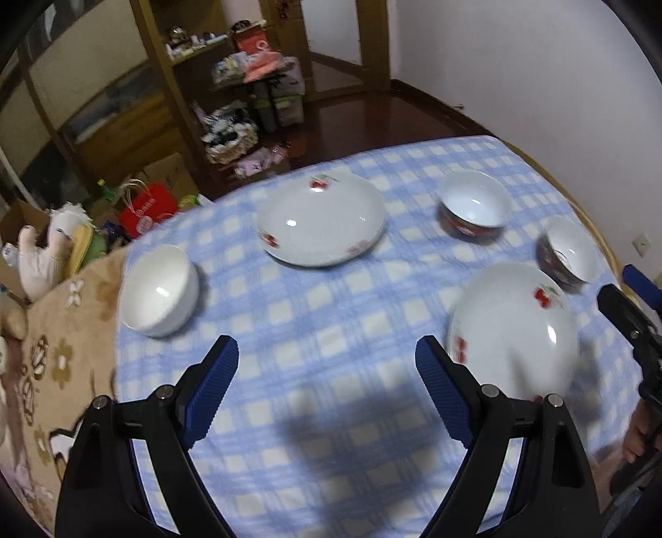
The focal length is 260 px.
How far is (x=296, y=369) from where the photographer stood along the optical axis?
0.835 ft

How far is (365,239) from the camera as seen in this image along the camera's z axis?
0.319 metres

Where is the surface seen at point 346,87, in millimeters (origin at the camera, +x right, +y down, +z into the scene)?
(149, -1432, 1641)

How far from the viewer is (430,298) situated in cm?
27.4

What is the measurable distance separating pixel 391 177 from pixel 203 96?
1275mm

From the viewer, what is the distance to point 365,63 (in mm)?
1474

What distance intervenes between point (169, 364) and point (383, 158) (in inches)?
18.41

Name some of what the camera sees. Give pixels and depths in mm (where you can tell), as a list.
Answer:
- plain white bowl [159,290]: 323 mm
- white wall [537,82]
- red-sided bowl [476,208]: 326 mm
- brown floral cover [53,364]
- red bag [144,211]: 772 mm
- blue checked tablecloth [351,298]: 281 mm

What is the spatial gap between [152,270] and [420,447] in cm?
41.6

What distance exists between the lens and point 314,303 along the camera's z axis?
0.951 ft

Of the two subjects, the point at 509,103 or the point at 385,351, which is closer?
the point at 385,351

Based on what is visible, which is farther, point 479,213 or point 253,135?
point 253,135

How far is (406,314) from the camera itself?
268mm

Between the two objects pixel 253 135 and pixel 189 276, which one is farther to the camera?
pixel 253 135

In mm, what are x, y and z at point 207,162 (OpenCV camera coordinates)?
(-619, -553, 1127)

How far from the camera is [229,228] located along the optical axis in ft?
1.235

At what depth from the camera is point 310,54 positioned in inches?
52.07

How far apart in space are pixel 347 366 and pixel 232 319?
0.151 m
